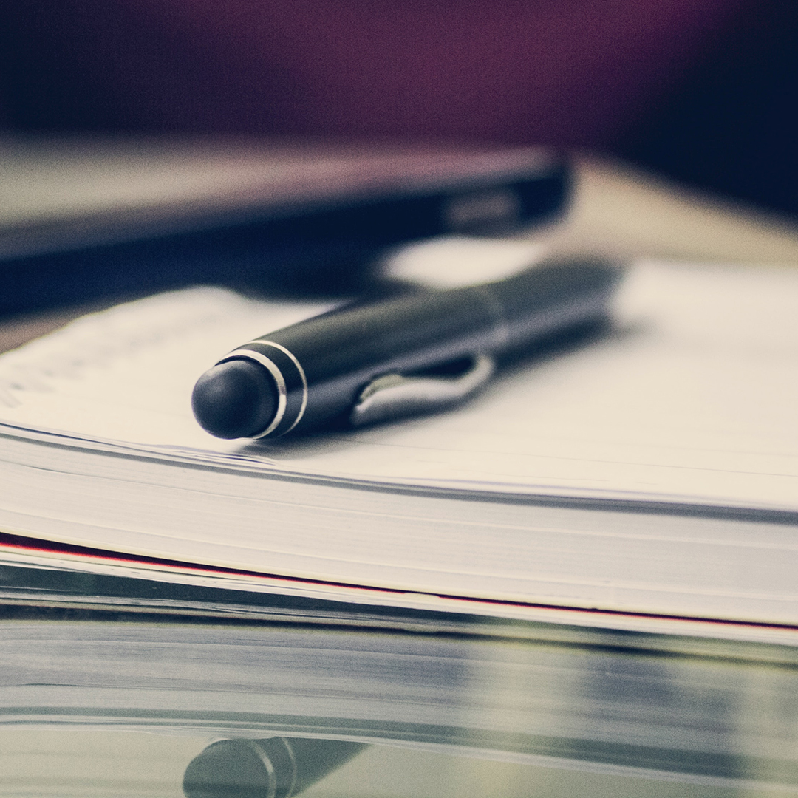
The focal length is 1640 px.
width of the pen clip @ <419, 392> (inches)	0.2
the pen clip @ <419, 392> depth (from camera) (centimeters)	19.8
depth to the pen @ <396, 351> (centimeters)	19.7
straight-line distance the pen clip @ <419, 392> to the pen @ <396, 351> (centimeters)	0.6
